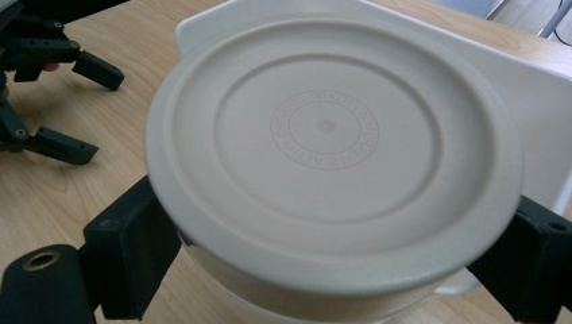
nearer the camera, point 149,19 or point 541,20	Point 149,19
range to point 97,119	27.5 cm
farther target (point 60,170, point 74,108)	Point 74,108
